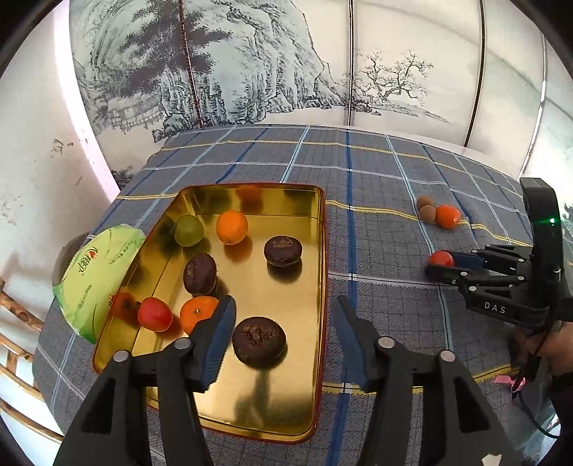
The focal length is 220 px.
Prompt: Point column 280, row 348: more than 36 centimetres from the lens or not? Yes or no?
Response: No.

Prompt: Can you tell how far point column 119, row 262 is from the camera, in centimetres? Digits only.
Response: 17.8

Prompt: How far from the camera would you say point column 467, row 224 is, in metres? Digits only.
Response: 0.247

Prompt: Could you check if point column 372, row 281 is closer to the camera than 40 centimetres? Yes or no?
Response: Yes.

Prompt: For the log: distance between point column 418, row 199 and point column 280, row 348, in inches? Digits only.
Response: 10.8

